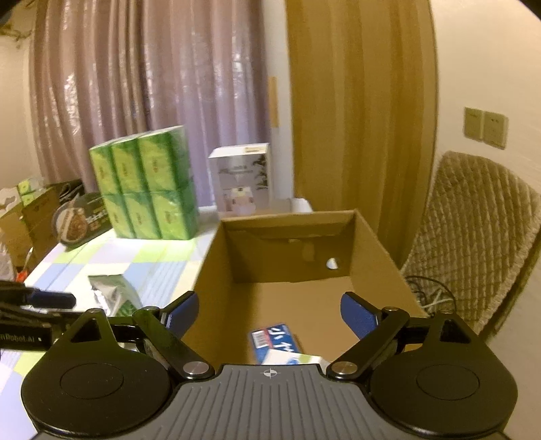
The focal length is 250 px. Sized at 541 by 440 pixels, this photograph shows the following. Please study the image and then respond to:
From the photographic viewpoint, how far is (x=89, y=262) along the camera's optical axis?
0.513m

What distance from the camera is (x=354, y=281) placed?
39.8 centimetres

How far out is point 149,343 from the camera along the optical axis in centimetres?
6.7

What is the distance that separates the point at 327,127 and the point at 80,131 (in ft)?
5.198

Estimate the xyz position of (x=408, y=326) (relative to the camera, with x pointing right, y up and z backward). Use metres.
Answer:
(0.049, -0.033, -0.077)

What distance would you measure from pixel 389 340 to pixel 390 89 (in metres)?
0.774

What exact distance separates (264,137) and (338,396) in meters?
1.497

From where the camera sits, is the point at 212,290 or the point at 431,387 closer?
the point at 431,387

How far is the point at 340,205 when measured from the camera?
776 millimetres

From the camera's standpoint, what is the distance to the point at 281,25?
58.4cm

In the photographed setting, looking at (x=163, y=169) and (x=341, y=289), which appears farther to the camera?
(x=163, y=169)

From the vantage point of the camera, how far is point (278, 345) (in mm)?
285

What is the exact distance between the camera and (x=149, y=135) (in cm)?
45.9

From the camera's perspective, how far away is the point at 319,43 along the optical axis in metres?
0.532

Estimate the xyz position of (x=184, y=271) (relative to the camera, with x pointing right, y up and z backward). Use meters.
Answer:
(-0.170, -0.073, -0.479)

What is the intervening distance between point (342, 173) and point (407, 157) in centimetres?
23.8

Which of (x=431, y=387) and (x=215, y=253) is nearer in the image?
(x=431, y=387)

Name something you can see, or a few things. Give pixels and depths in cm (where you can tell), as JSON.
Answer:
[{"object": "blue logo", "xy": [290, 360]}, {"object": "open cardboard box", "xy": [216, 270], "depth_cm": 33.2}, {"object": "green tissue multipack", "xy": [145, 190], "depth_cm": 52.5}, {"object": "white humidifier box", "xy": [242, 180], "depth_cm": 56.8}, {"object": "blue-and-white packet", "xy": [276, 340], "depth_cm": 29.2}, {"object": "quilted chair", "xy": [473, 230], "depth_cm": 49.5}]
